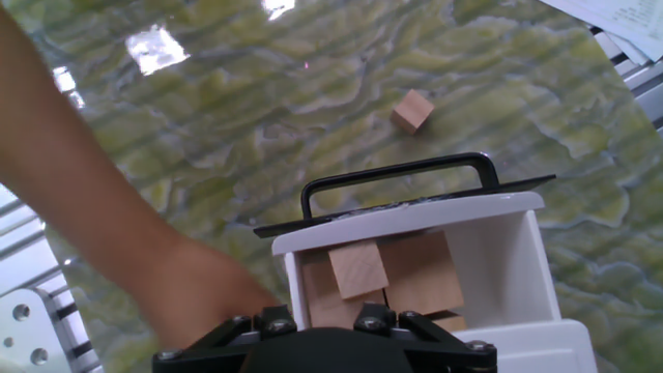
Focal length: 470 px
Input: Would the block at (355, 259) go between two walls 8 centimetres apart? Write 1 for yes and 0 for no.
Output: 1
Input: Range to the block at (355, 259)? Give it in centimeters.
Output: Depth: 30.8 centimetres.
